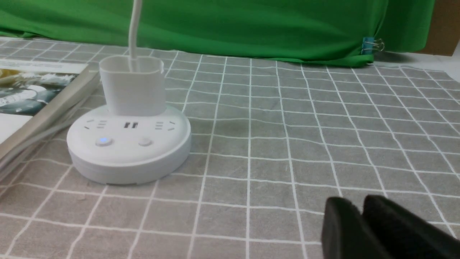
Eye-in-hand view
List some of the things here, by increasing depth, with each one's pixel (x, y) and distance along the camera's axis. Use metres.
- white lamp base: [105, 148], 0.338 m
- magazine: [34, 95], 0.398 m
- green cloth: [332, 32], 0.626 m
- blue binder clip: [369, 45], 0.636 m

